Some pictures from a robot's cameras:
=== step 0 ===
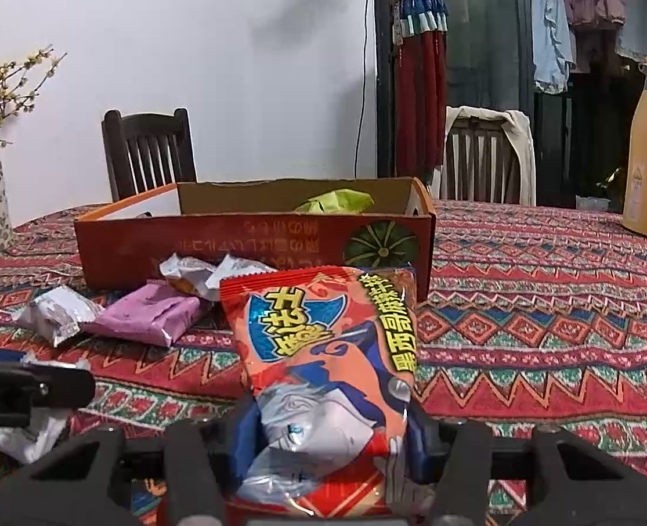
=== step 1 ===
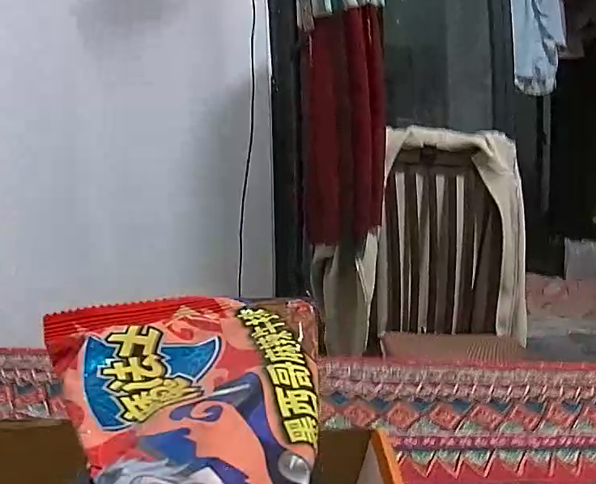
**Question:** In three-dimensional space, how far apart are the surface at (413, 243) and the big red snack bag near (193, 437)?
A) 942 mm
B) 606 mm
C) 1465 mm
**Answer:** C) 1465 mm

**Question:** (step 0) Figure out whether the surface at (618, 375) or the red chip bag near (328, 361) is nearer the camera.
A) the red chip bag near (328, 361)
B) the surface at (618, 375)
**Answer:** A) the red chip bag near (328, 361)

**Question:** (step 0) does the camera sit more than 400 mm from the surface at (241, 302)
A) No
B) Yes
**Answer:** A) No

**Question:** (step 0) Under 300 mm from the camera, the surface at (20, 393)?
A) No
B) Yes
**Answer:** B) Yes

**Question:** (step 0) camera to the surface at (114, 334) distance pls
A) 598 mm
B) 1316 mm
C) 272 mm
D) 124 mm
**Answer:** C) 272 mm

